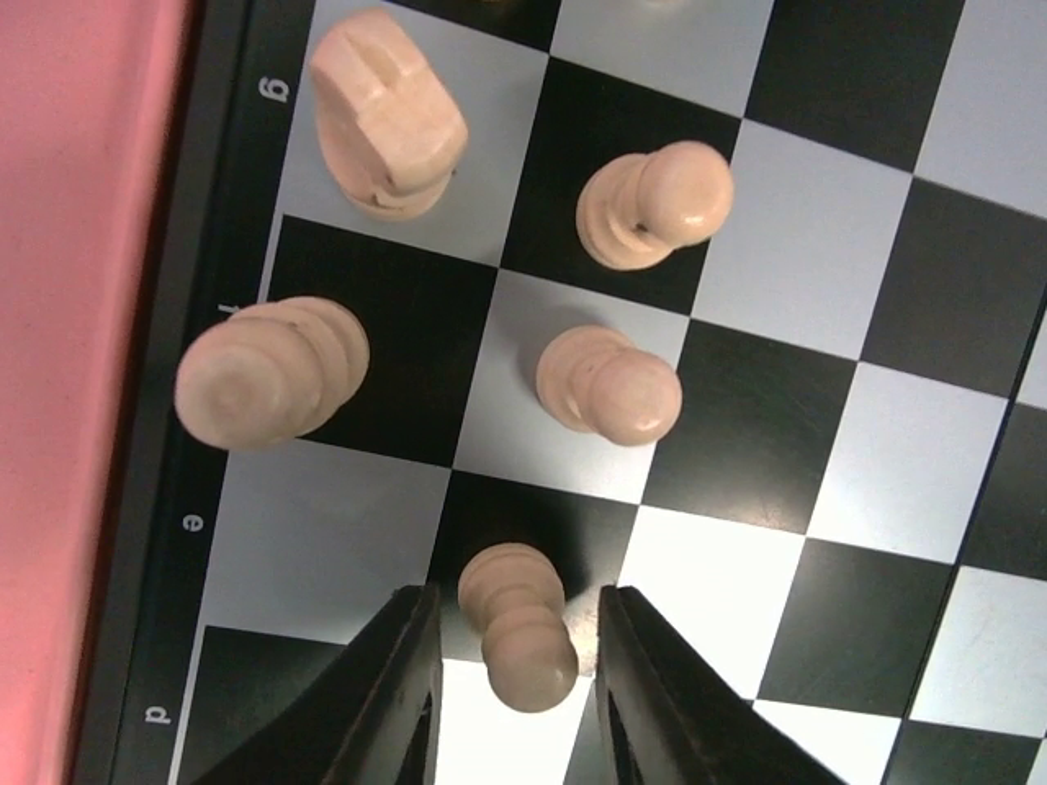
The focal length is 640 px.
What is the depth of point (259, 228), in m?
0.090
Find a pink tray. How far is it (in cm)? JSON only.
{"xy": [89, 69], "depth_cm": 9.5}
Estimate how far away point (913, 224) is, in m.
0.105
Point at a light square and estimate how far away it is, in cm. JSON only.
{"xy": [802, 249], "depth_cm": 10.3}
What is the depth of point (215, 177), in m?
0.088
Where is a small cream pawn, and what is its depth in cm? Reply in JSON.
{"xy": [609, 388], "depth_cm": 7.5}
